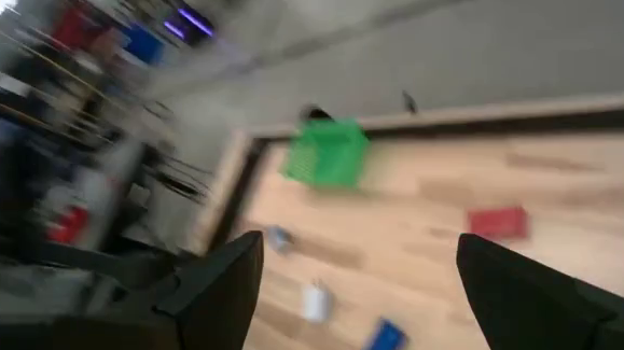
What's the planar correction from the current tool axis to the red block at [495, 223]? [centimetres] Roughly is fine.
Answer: right: 18 / down: 13
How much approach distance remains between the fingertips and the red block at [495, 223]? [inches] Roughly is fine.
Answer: 11
